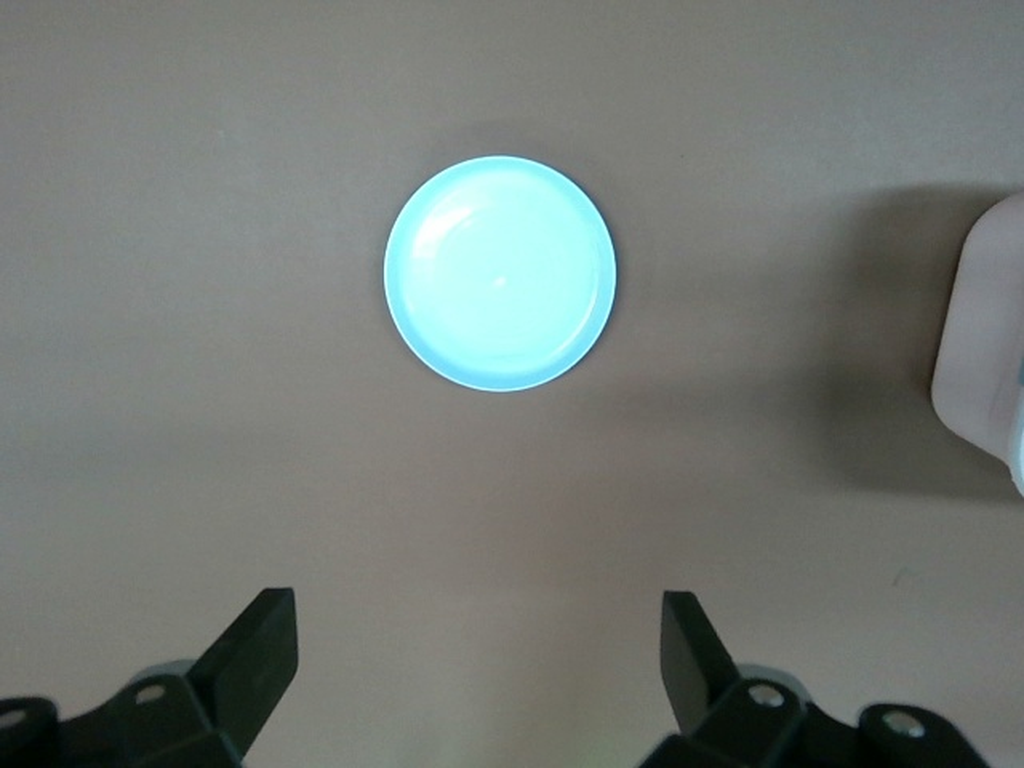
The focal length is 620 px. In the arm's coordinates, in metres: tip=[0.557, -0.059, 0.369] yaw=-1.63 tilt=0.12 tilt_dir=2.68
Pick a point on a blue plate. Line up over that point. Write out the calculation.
Blue plate: pixel (500, 263)
Where the gripper would land: (524, 379)
Offset right in the image ≈ -0.020 m
Offset up in the image ≈ 0.096 m
Image right, in the arm's axes = (cos(yaw), sin(yaw)) = (cos(-1.63), sin(-1.63)) = (-0.059, -0.998)
Image up, in the arm's axes = (-sin(yaw), cos(yaw)) = (0.998, -0.059)
Move = offset right × image right + offset up × image up = -0.020 × (-0.059, -0.998) + 0.096 × (0.998, -0.059) = (0.097, 0.014) m
New position = tip + move = (0.557, -0.059) + (0.097, 0.014) = (0.654, -0.045) m
Distance to move = √(0.097² + 0.014²) = 0.098 m
Lined up before the move (within 0.02 m)? 0.098 ≥ 0.02, so no
